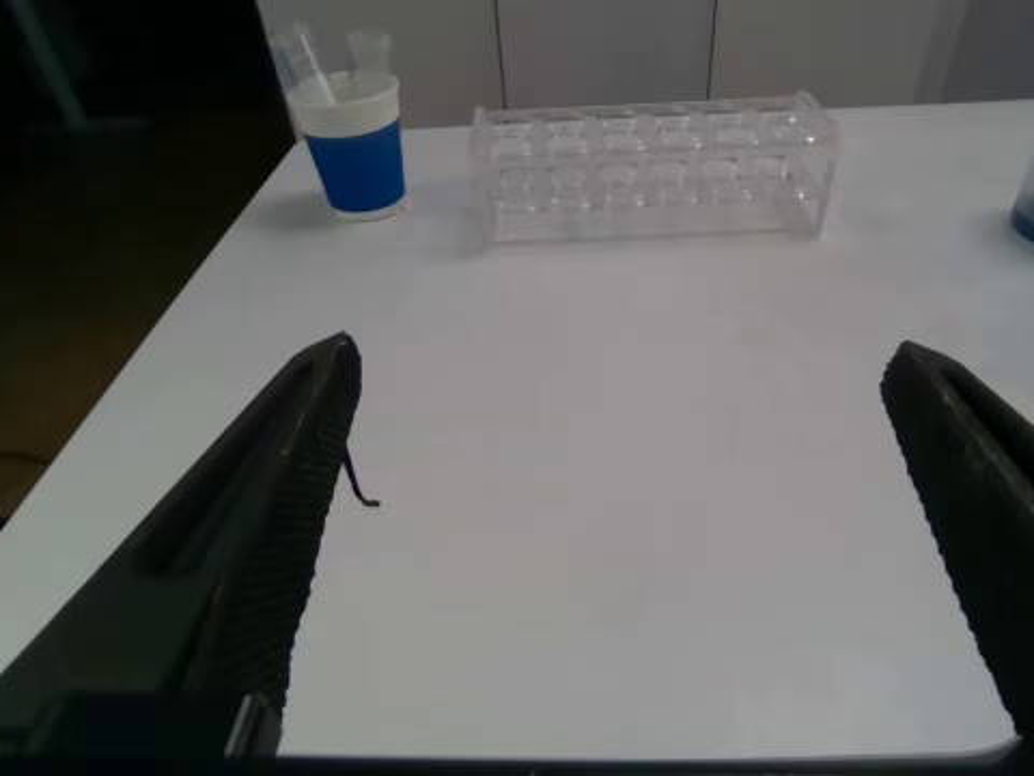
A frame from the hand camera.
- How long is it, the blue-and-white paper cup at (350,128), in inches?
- About 4.1 in.
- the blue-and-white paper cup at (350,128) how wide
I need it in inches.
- About 2.5 in.
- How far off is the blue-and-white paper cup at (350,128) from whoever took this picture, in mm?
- About 482 mm.
